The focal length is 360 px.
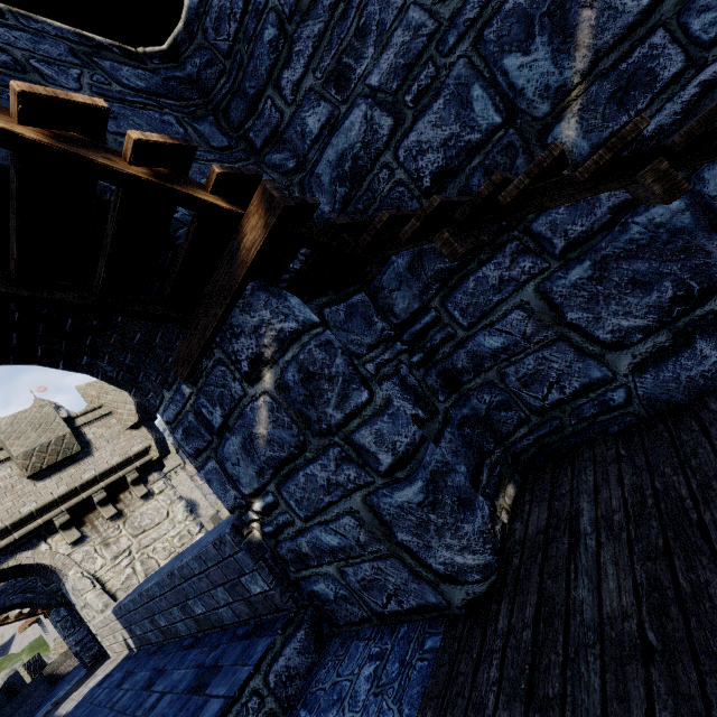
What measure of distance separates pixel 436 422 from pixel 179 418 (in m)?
2.53

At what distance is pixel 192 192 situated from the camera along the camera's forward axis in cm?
188

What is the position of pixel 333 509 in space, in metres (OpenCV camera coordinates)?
(-0.20, 1.21, 2.87)

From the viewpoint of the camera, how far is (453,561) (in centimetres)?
242

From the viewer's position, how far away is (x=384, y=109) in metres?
3.14

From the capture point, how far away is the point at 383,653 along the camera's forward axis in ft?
9.27

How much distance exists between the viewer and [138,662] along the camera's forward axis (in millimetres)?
6582

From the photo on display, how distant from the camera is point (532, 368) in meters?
3.28

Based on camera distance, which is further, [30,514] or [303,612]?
[30,514]

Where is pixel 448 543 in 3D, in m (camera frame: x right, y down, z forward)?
(0.60, 1.24, 2.40)

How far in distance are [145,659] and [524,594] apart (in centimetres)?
742

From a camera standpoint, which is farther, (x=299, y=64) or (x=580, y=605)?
(x=299, y=64)

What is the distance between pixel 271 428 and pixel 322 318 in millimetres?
1020

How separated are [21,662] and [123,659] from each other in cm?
7533

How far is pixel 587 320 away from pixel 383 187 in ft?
7.02

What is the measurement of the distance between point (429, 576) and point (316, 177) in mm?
3731

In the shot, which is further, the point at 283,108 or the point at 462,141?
the point at 283,108

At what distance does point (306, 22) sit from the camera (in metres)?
3.21

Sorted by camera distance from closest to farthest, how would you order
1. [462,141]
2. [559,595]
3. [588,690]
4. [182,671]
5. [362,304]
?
[588,690] → [559,595] → [462,141] → [362,304] → [182,671]

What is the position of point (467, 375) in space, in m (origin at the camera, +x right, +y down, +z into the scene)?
(1.09, 0.17, 3.57)

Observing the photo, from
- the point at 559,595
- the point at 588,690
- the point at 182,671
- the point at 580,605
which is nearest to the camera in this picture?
the point at 588,690

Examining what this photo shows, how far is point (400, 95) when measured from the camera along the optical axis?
304cm

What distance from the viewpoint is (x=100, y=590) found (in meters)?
9.89
